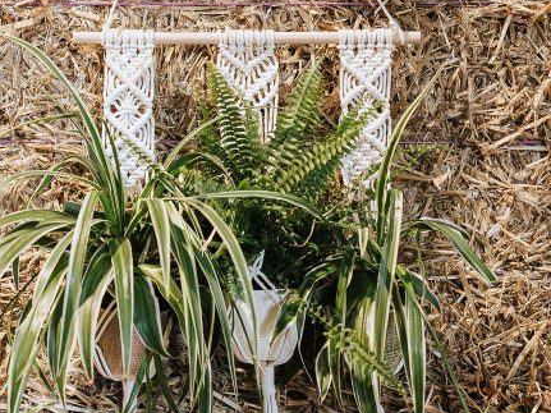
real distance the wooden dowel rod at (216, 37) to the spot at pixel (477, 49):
48 cm.
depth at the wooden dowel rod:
219 cm.
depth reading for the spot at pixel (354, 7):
227 cm.
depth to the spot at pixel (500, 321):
224 cm.
